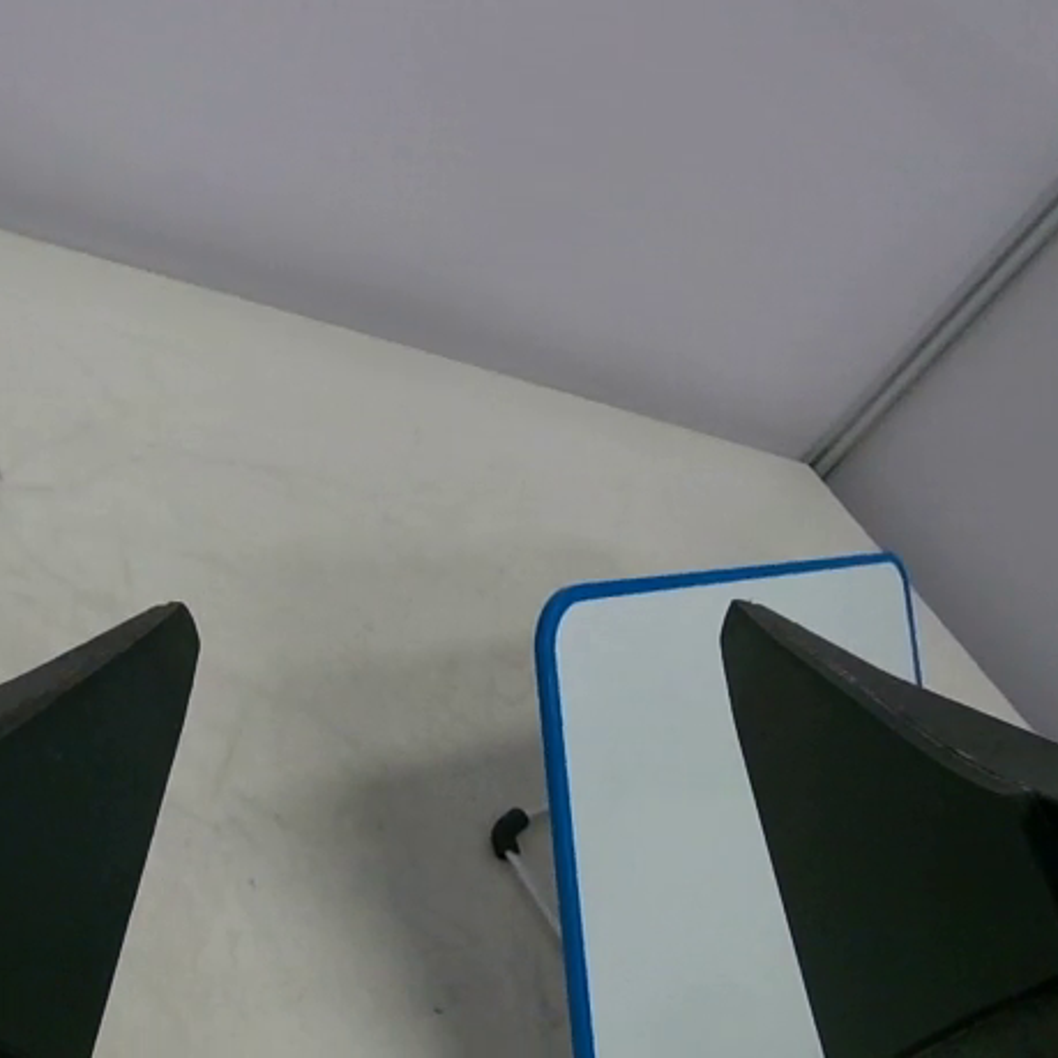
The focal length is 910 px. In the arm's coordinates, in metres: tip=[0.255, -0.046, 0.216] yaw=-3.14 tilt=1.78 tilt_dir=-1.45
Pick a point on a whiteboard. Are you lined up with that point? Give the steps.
Whiteboard: at (678, 948)
Going straight down, the gripper lands: below the picture
Error right in the picture ≈ 0.164 m
Error up in the picture ≈ 0.053 m
Picture right, in the arm's axes = (cos(yaw), sin(yaw)) = (cos(-3.14), sin(-3.14)) = (-1.000, -0.002)
Picture up, in the arm's axes = (-sin(yaw), cos(yaw)) = (0.002, -1.000)
Move = error right × picture right + error up × picture up = 0.164 × (-1.000, -0.002) + 0.053 × (0.002, -1.000) = (-0.164, -0.053) m
New position = tip + move = (0.255, -0.046) + (-0.164, -0.053) = (0.091, -0.099) m
Length of the move = √((-0.164)² + (-0.053)²) = 0.172 m
Lined up (within 0.02 m)? 0.172 ≥ 0.02, so no
